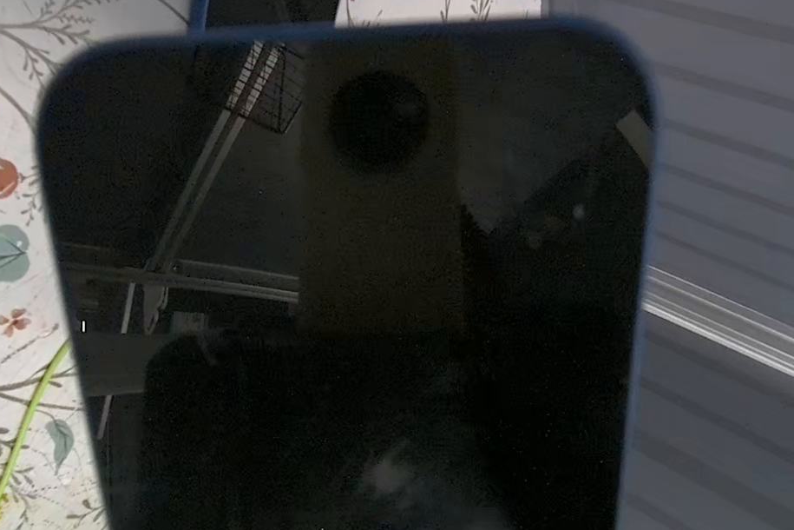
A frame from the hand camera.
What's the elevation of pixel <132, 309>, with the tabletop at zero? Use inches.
Relative to the tabletop, the height of pixel <132, 309> is 5.5 in.
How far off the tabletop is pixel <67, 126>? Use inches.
Relative to the tabletop, the height of pixel <67, 126> is 5.3 in.
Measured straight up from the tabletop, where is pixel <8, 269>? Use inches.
Pixel <8, 269> is 0.0 in above the tabletop.
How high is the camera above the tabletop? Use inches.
The camera is 7.6 in above the tabletop.
